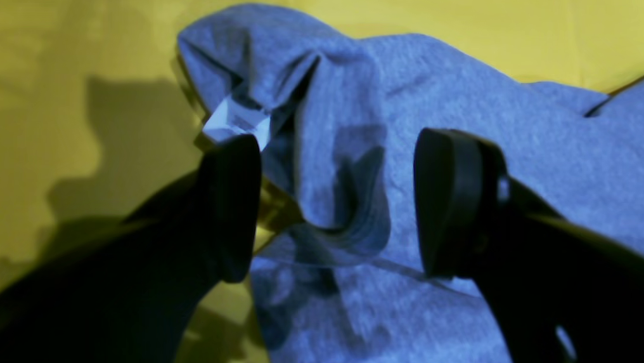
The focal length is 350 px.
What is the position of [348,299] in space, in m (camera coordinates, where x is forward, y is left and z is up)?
(0.175, -0.014, -0.060)

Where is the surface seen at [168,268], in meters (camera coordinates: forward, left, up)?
(0.073, 0.032, -0.018)

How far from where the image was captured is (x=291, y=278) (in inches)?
6.84

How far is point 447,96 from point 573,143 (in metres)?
0.095

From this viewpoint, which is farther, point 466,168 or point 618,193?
point 618,193

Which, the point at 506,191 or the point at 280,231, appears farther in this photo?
the point at 280,231

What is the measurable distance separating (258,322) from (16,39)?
6.77 inches

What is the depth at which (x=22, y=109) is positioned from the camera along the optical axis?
6.36 inches

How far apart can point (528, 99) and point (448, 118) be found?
0.194 feet

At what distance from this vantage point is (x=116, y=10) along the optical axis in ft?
0.576

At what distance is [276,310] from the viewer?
0.171 meters

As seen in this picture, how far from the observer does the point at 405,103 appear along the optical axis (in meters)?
0.179

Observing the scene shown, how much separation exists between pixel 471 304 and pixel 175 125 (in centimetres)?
17.8

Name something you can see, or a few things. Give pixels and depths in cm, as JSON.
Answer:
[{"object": "shirt", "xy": [567, 143], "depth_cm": 20.7}]

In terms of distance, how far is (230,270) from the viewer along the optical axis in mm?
94

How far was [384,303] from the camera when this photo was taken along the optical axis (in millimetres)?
177

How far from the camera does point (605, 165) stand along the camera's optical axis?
0.211 meters
